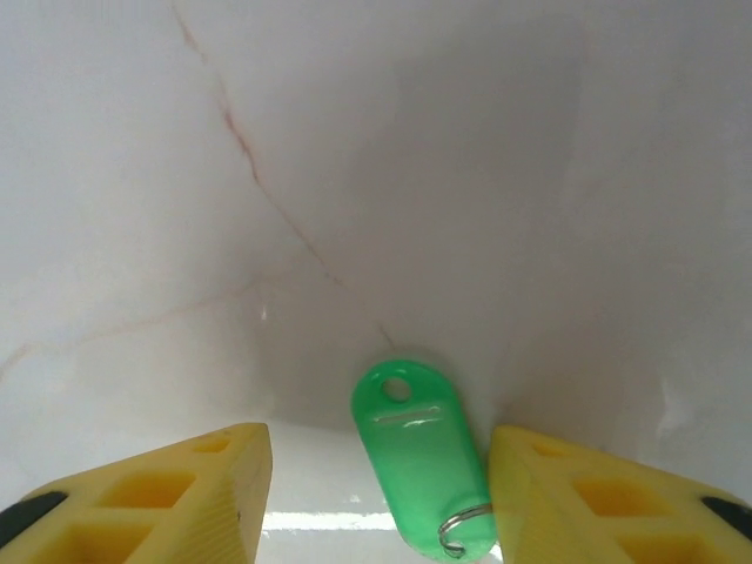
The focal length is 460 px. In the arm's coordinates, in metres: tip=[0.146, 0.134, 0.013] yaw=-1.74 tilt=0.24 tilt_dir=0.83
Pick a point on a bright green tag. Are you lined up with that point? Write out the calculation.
Bright green tag: pixel (411, 423)
Going straight down, the gripper lands at: (380, 446)
Error right in the picture: about 0.006 m
Error up in the picture: about 0.006 m
Picture right, in the arm's axes = (cos(yaw), sin(yaw)) = (cos(-1.74), sin(-1.74)) = (-0.168, -0.986)
Picture up, in the arm's axes = (-sin(yaw), cos(yaw)) = (0.986, -0.168)
Move = error right * picture right + error up * picture up = 0.006 * (-0.168, -0.986) + 0.006 * (0.986, -0.168) = (0.005, -0.007) m
New position = tip + move = (0.146, 0.134) + (0.005, -0.007) = (0.151, 0.127) m
Distance to move = sqrt(0.005^2 + (-0.007)^2) = 0.009 m
Lined up (within 0.02 m)? 0.009 < 0.02, so yes
